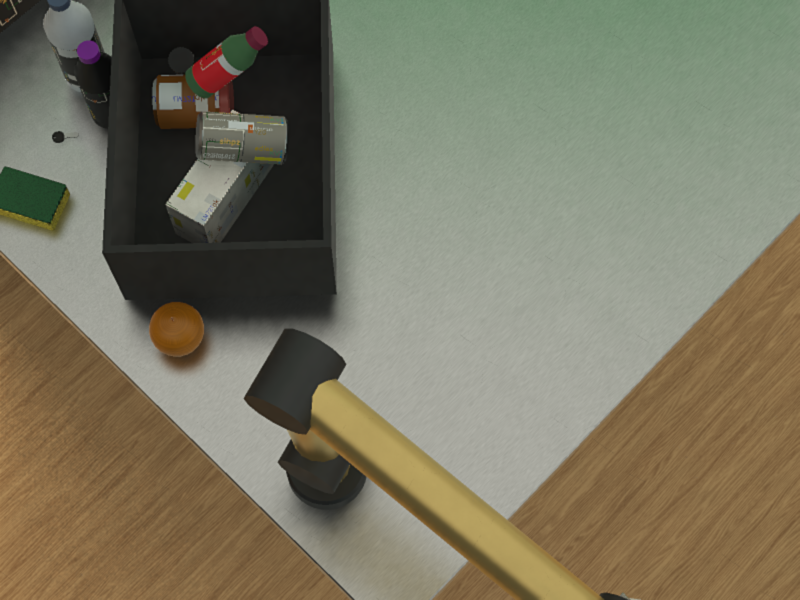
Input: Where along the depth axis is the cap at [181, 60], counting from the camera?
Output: About 6.9 ft.
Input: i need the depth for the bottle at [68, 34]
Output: About 6.7 ft.
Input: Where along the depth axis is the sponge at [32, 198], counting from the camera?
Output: About 6.8 ft.
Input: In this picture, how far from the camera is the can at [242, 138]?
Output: About 6.5 ft.
